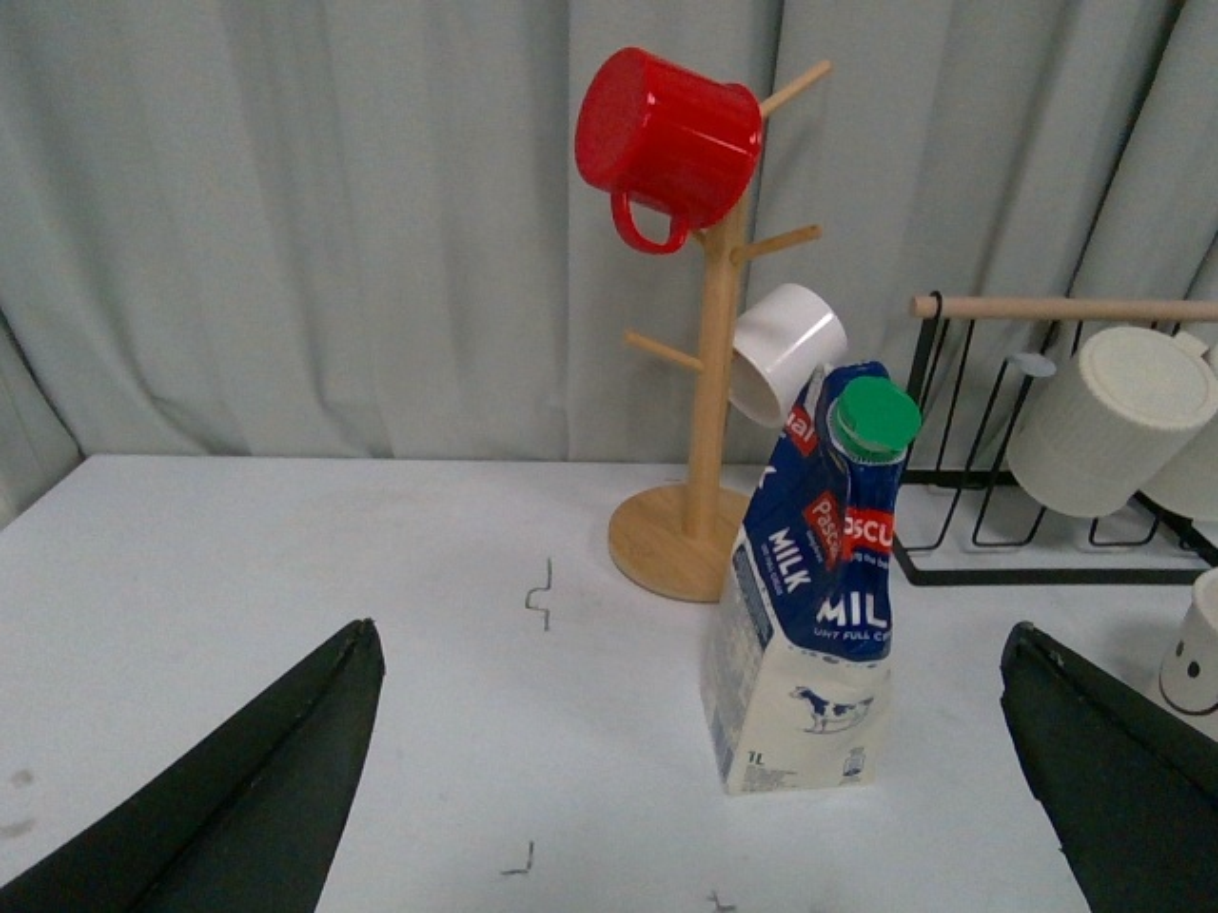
The estimated width of the cup seen at x=667, y=134 is nine centimetres.
The camera's distance to the cup seen at x=667, y=134 comes out to thirty-five centimetres.
